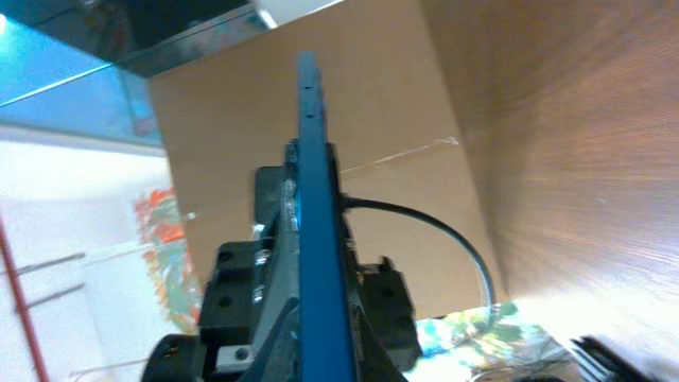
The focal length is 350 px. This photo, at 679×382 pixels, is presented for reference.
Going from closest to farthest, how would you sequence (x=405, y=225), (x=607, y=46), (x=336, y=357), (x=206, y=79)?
(x=336, y=357), (x=607, y=46), (x=405, y=225), (x=206, y=79)

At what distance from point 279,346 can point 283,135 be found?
0.796 meters

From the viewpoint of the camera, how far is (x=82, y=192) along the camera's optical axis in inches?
57.87

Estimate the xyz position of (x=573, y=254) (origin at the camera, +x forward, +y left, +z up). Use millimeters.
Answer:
(427, -296, -81)

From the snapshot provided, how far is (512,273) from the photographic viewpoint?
69.8 cm

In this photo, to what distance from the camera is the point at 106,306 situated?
5.197 ft

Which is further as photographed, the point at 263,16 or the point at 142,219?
the point at 142,219

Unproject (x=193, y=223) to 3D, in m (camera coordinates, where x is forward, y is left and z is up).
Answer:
(0.888, 0.369, -0.087)

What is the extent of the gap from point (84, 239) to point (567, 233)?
5.757ft

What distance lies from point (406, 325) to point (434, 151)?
0.674m

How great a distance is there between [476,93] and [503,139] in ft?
0.364

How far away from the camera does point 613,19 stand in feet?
0.863

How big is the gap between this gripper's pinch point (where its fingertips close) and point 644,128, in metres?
0.303

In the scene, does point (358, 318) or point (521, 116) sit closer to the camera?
point (358, 318)

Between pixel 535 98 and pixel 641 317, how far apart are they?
25.5 centimetres

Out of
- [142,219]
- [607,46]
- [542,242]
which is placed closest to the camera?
[607,46]

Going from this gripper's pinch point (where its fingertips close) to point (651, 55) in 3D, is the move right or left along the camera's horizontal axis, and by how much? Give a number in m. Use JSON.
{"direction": "right", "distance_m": 0.221}

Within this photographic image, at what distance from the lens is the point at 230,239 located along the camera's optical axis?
34.21 inches

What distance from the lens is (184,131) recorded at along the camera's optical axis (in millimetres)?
888

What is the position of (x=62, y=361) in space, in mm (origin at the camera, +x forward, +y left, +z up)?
(1564, 1258, -786)

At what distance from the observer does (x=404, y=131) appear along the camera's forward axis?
2.611ft

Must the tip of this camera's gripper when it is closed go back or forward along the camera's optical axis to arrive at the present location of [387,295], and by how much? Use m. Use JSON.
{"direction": "forward", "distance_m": 0.080}

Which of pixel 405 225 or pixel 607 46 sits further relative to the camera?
pixel 405 225

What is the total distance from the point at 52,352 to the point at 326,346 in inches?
82.53

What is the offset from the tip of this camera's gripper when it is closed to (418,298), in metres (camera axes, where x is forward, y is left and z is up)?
(0.720, -0.195, -0.223)

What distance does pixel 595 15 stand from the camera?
0.919ft

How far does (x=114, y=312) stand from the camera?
1.579 m
